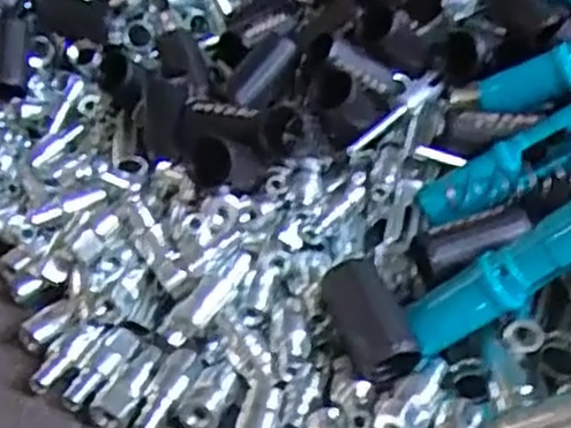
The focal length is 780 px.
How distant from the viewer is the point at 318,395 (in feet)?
1.367

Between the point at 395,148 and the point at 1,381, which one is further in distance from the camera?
the point at 395,148

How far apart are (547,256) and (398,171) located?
0.142 m

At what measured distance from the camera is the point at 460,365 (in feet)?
1.413

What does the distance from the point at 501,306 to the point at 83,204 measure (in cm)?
28.4

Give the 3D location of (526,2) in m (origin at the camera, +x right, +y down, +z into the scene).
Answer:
(0.175, -0.154, 0.571)

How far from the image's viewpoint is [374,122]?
1.775 ft

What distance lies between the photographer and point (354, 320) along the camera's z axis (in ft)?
1.368

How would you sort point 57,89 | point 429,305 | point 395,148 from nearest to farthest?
point 429,305
point 395,148
point 57,89

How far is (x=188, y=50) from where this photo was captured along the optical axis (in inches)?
23.40

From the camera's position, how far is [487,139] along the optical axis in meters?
0.483

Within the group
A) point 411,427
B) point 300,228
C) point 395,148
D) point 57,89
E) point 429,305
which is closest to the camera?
point 411,427

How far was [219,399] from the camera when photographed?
41.4cm

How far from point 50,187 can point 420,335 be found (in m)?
0.278

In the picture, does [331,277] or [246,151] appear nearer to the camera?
[331,277]

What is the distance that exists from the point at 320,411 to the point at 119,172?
0.240 meters

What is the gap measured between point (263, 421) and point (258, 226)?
12.9cm

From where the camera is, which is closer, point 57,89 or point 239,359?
point 239,359

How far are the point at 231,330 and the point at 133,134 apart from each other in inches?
7.78

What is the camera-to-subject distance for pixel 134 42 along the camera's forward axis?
2.238ft

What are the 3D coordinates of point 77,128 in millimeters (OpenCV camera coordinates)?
(-165, -68, 617)

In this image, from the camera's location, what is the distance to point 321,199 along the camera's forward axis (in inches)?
19.44

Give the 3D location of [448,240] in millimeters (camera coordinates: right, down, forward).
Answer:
(89, 15, 434)
